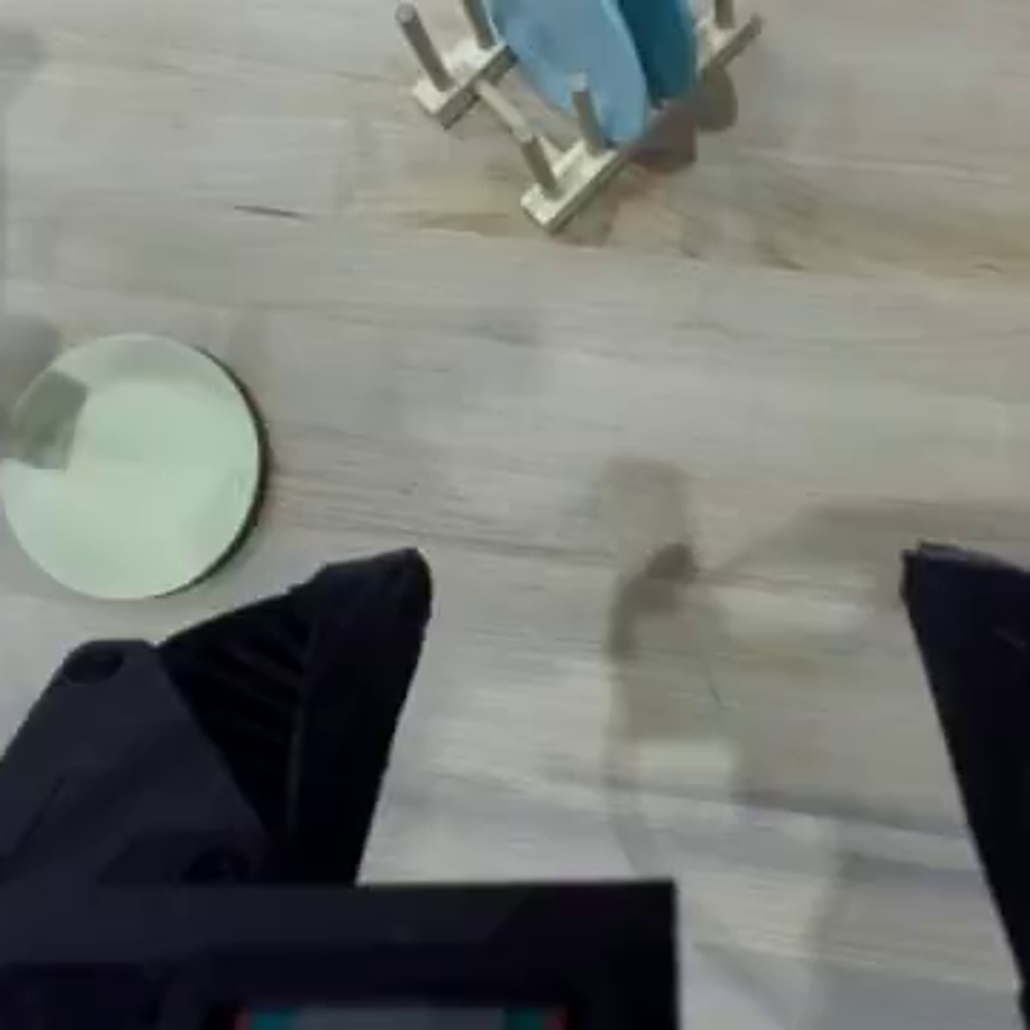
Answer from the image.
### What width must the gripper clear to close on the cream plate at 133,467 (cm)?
12 cm wide.

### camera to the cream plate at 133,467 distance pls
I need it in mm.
456 mm, roughly.

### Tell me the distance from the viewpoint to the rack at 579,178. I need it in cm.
Approximately 44 cm.

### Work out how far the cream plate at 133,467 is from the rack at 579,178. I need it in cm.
I'd say 23 cm.

